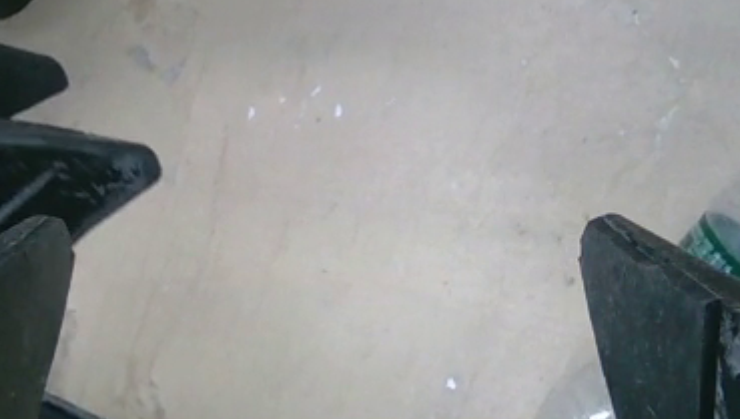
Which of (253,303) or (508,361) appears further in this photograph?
(253,303)

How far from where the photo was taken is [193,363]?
0.565 metres

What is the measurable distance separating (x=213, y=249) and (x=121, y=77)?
6.52 inches

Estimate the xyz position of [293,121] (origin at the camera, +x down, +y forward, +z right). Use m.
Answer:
(-0.054, 0.522, -0.047)

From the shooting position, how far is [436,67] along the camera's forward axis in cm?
46.1

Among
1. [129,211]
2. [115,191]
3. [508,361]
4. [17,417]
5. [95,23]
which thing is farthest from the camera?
[95,23]

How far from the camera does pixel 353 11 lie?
0.498 metres

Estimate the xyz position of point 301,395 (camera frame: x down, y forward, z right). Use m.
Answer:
(0.106, 0.507, -0.040)

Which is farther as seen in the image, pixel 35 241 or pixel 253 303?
pixel 253 303

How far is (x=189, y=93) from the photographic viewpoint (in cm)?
58.2

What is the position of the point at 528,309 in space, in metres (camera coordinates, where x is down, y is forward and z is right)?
(0.047, 0.422, 0.075)

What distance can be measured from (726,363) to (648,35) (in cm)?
32.0

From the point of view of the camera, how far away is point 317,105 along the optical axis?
51.0 centimetres

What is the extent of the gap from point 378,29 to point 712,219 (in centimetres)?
22.9

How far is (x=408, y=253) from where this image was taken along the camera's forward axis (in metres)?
0.467

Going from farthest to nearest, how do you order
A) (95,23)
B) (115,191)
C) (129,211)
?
1. (95,23)
2. (129,211)
3. (115,191)

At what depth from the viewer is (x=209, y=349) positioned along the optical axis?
55.7 centimetres

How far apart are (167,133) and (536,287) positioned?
293mm

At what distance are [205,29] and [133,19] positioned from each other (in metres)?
0.083

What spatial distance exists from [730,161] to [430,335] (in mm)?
171

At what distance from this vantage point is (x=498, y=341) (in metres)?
0.432

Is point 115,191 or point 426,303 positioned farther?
point 426,303

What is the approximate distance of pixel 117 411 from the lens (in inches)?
24.00
